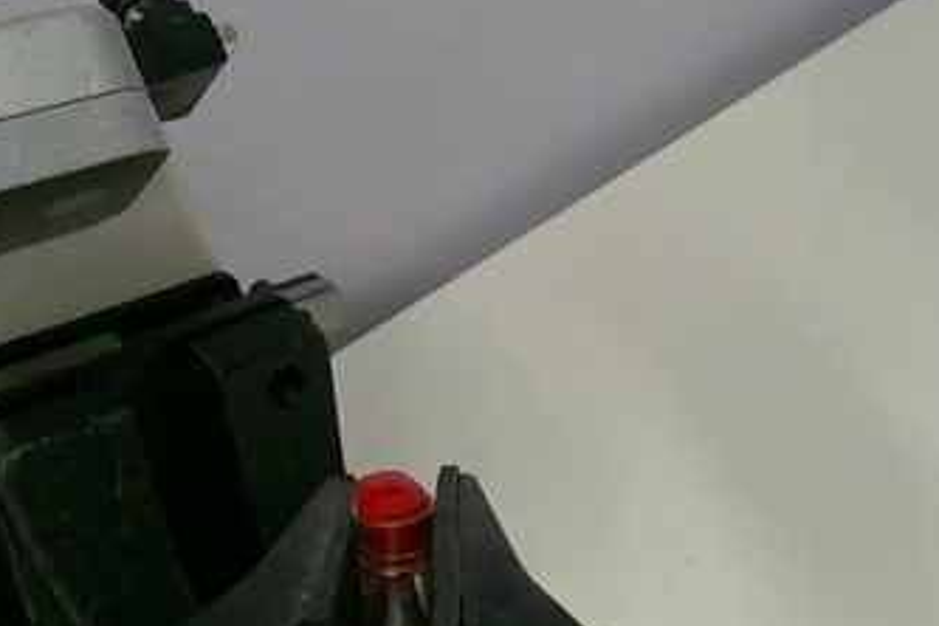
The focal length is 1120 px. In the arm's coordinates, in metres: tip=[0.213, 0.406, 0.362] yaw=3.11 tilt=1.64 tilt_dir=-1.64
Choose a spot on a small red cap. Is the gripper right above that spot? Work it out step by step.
Small red cap: pixel (390, 500)
Going straight down, the gripper lands: below the image
Error right in the image ~ 0.006 m
Error up in the image ~ -0.012 m (measured parallel to the ground, though from here the point appears above the landing spot)
Image right, in the arm's axes = (cos(yaw), sin(yaw)) = (cos(3.11), sin(3.11)) = (-1.000, 0.032)
Image up, in the arm's axes = (-sin(yaw), cos(yaw)) = (-0.032, -1.000)
Move = error right * image right + error up * image up = 0.006 * (-1.000, 0.032) + (-0.012) * (-0.032, -1.000) = (-0.006, 0.012) m
New position = tip + move = (0.213, 0.406) + (-0.006, 0.012) = (0.207, 0.418) m
Length of the move = sqrt((-0.006)**2 + 0.012**2) = 0.013 m
Lined up (within 0.02 m)? 0.013 < 0.02, so yes
